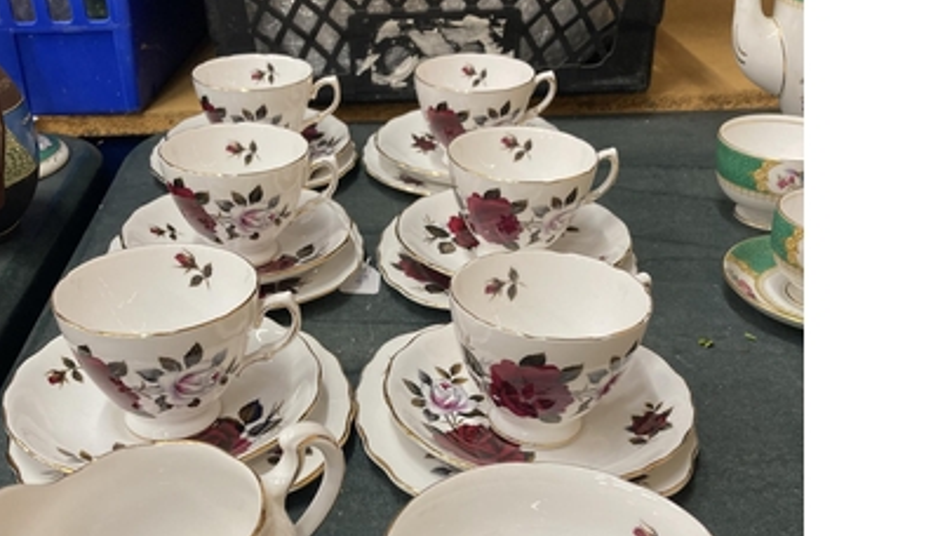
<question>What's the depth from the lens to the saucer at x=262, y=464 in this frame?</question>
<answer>Approximately 544 mm</answer>
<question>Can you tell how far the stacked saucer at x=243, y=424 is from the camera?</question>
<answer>Approximately 567 mm</answer>
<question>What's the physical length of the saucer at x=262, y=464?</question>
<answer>Approximately 145 mm</answer>
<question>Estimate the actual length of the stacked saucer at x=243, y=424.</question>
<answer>Approximately 147 mm</answer>
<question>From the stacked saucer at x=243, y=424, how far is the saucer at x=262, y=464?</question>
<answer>Approximately 29 mm</answer>
